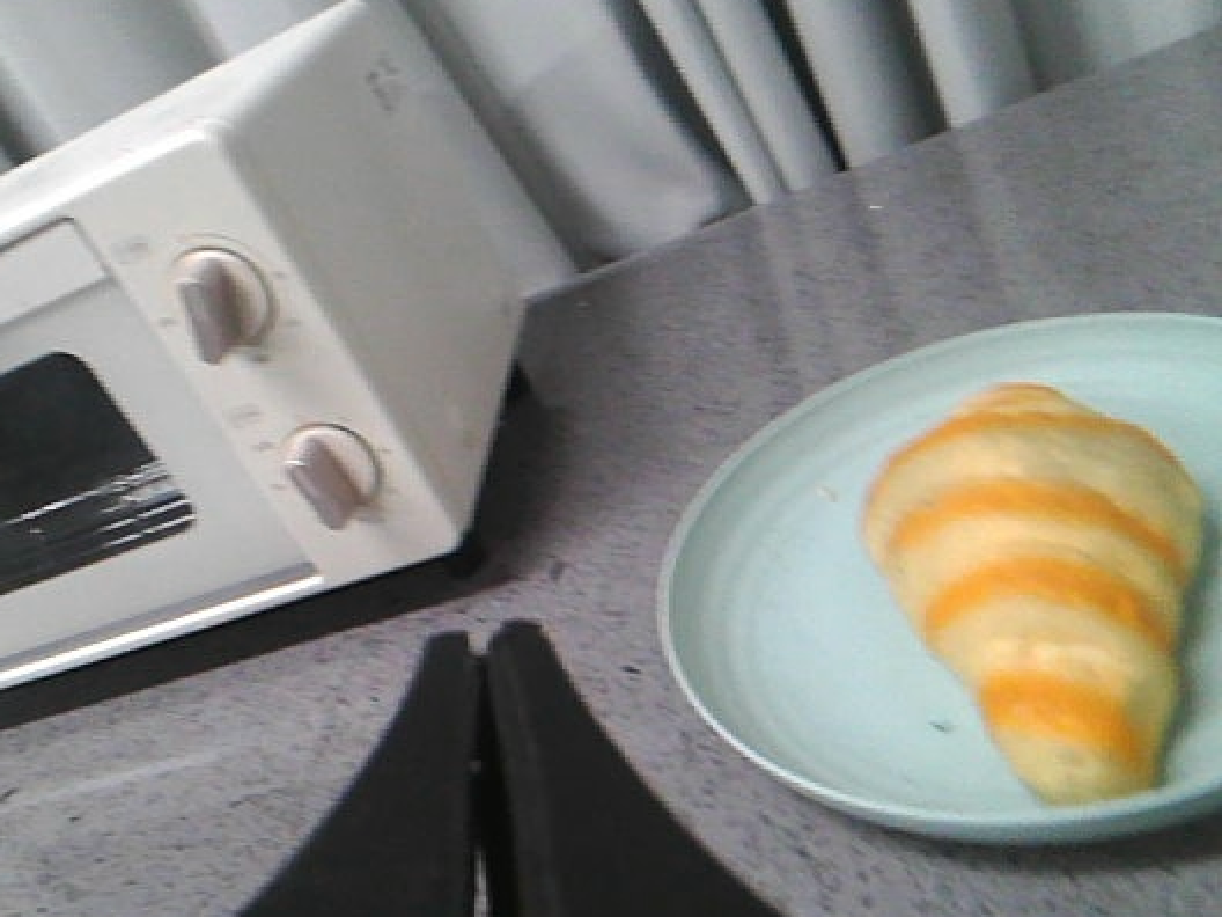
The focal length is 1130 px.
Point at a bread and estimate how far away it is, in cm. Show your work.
Position in the image: (1038, 566)
Opposite edges: (951, 408), (1174, 726)
Apparent size = sqrt((1174 - 951)**2 + (726 - 408)**2) = 388 px
Real size ~ 9.7 cm
Depth = focal length * real size / apparent size = 1130 * 9.7 / 388 = 28.2 cm
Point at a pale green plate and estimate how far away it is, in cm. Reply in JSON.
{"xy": [781, 637], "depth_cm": 34.6}
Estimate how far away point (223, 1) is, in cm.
66.4
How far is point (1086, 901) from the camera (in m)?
0.245
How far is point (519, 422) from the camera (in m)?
0.564
